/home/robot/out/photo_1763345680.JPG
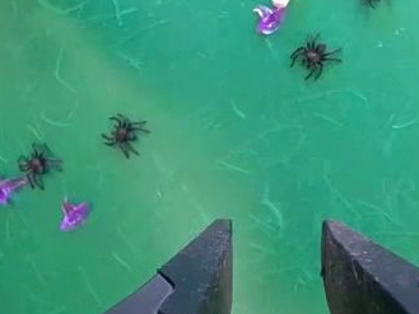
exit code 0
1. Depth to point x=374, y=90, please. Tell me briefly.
Estimated at 10.4 in.
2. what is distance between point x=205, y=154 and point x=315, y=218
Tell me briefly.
Close to 3.3 in.
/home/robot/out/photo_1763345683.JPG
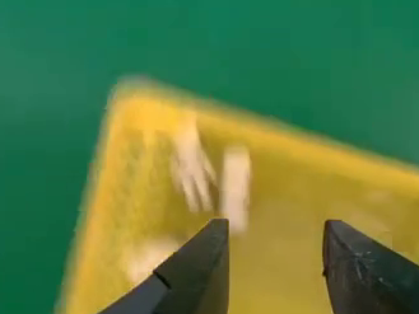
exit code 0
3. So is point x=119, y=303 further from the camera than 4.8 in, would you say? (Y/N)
N
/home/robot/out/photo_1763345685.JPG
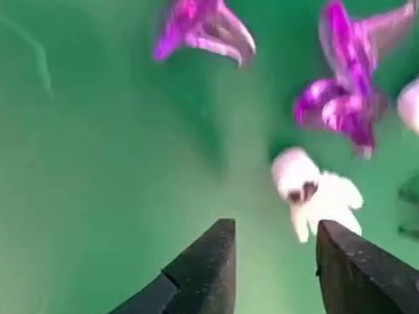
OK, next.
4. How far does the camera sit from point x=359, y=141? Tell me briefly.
4.2 in from the camera.
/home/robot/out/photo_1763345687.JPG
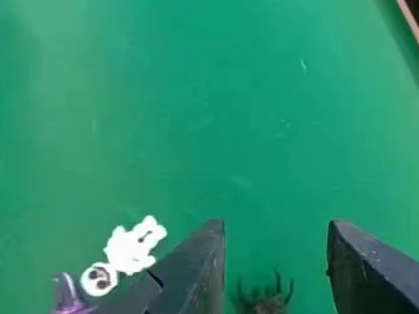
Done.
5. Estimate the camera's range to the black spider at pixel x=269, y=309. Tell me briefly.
Somewhere near 6.3 in.
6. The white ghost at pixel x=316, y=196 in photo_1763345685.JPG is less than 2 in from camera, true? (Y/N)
N
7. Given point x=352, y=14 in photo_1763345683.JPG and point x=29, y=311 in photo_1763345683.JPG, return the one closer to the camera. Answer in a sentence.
I'd say point x=352, y=14 in photo_1763345683.JPG.
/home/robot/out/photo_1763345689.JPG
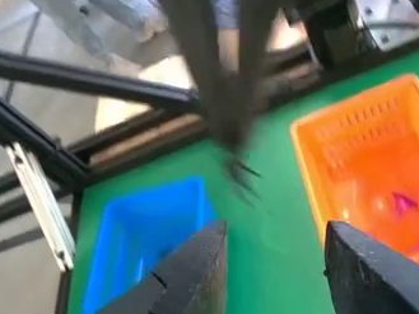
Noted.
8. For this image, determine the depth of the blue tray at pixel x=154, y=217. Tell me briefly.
About 16.6 in.
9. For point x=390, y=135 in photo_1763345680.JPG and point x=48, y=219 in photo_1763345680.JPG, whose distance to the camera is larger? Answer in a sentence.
It would be point x=48, y=219 in photo_1763345680.JPG.
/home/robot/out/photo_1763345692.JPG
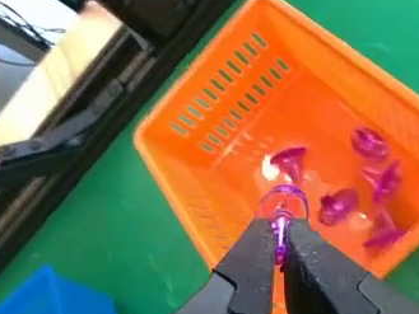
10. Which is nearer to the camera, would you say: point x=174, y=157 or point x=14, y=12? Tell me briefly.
point x=174, y=157
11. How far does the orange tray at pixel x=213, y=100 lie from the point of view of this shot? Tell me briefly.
Roughly 9.8 in from the viewpoint.
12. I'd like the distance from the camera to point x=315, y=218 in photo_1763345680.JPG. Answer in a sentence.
That's 10.2 in.
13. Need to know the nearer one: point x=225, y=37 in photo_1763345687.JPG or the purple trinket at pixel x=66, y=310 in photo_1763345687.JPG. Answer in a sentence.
That would be the purple trinket at pixel x=66, y=310 in photo_1763345687.JPG.
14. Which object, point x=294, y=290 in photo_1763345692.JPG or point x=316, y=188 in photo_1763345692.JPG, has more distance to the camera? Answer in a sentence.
Point x=316, y=188 in photo_1763345692.JPG is further.
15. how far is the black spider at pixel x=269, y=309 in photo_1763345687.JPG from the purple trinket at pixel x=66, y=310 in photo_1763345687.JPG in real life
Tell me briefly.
approx 3.1 in
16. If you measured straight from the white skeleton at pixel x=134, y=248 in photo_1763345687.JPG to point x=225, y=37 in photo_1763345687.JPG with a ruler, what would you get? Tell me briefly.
About 4.3 in apart.
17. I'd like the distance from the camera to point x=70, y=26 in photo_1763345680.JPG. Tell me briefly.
Roughly 13.1 in from the viewpoint.
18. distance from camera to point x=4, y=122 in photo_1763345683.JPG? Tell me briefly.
Approximately 8.0 in.
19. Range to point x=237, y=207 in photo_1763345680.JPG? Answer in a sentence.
I'd estimate 10.7 in.
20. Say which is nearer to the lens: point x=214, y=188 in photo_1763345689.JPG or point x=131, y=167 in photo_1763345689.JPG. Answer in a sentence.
Point x=214, y=188 in photo_1763345689.JPG is closer.
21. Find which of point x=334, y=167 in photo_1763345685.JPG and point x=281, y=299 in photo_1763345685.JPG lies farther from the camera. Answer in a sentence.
It's point x=281, y=299 in photo_1763345685.JPG.
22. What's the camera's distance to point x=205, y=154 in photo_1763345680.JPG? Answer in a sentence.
It's roughly 11.2 in from the lens.
